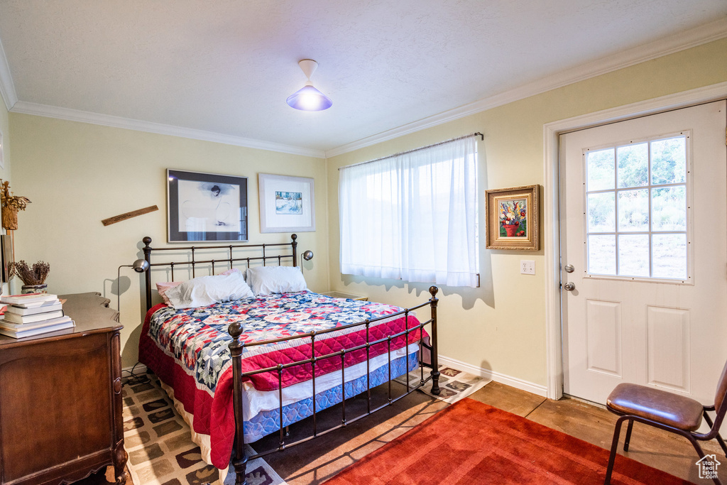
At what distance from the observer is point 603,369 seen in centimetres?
266

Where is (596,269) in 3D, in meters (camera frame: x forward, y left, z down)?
(2.69, -1.77, 0.21)

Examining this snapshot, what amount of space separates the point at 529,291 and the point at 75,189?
4.15m

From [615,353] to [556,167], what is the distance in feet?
4.82

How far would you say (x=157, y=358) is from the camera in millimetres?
2994

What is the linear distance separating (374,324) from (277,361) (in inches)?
32.6

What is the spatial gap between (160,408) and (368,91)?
3047 millimetres

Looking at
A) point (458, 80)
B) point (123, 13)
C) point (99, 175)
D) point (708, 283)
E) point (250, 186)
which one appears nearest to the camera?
point (123, 13)

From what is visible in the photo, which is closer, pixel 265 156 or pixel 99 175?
pixel 99 175

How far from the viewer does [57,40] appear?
2084 millimetres

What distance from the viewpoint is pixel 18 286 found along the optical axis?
116 inches

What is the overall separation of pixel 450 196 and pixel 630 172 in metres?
1.38

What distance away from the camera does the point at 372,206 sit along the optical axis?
4242 millimetres

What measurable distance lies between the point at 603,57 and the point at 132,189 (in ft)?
13.8

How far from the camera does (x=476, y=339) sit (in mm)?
3332

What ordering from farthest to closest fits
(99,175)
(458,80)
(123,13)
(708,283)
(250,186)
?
(250,186), (99,175), (458,80), (708,283), (123,13)

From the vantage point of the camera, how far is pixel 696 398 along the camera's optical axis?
2279 millimetres

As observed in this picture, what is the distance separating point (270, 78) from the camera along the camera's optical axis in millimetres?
2645

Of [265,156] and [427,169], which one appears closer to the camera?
[427,169]

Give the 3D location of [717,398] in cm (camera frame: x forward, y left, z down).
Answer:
(171, -172, 76)

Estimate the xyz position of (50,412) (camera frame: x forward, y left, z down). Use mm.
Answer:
(1736, 1538, 838)

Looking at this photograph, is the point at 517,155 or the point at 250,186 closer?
the point at 517,155

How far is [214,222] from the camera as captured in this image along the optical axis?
400 cm
